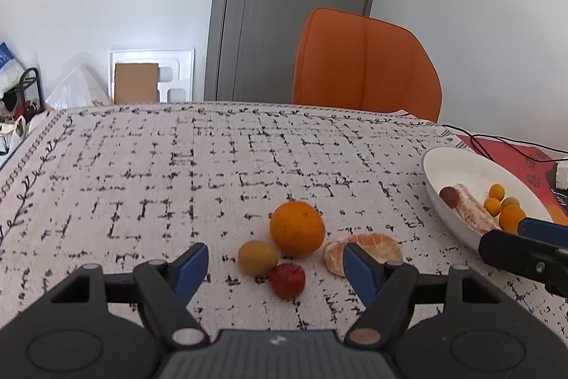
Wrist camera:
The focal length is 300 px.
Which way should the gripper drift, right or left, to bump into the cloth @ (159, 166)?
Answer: Left
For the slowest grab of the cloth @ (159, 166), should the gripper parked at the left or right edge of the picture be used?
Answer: Right
